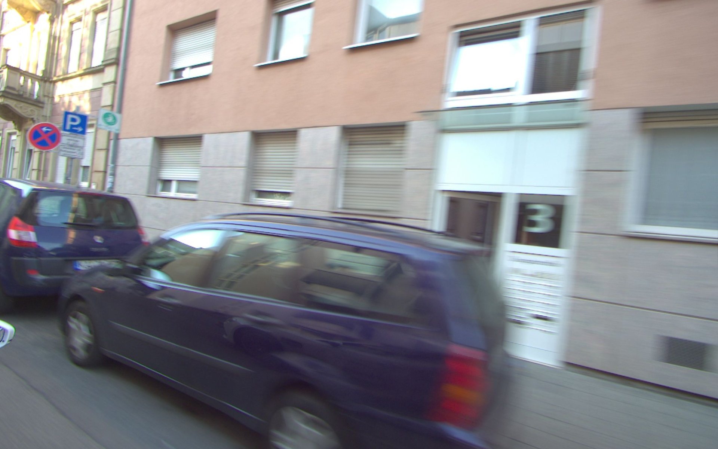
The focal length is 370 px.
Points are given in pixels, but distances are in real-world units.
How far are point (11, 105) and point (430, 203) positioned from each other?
1458 centimetres

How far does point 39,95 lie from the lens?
1269 cm

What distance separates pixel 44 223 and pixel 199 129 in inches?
178

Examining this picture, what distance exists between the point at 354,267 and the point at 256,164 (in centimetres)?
604

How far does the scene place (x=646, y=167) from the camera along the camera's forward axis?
441 cm

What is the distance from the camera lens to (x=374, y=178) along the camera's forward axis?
6.34m

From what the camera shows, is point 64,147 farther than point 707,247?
Yes

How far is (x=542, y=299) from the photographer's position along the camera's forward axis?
4.74m

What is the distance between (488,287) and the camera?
2.10 metres

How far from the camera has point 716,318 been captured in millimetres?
3816

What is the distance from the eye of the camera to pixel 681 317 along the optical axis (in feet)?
13.0

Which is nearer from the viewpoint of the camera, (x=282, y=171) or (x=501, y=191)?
(x=501, y=191)

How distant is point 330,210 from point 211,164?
341cm

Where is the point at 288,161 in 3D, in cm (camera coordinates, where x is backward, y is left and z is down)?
(-722, 141, -137)

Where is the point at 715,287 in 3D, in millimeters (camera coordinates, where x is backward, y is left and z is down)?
(-3831, -3688, 531)

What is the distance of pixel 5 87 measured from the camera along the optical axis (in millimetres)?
11880

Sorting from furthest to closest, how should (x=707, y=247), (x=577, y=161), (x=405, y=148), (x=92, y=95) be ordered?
1. (x=92, y=95)
2. (x=405, y=148)
3. (x=577, y=161)
4. (x=707, y=247)

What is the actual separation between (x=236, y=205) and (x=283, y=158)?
4.49 feet

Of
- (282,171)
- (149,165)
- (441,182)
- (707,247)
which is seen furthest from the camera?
(149,165)

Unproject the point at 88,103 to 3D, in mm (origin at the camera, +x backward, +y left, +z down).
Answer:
(-11476, 8464, -3916)

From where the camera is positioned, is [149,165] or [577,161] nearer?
[577,161]

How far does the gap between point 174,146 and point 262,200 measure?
3321 mm

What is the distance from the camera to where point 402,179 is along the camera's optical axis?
5.89 meters
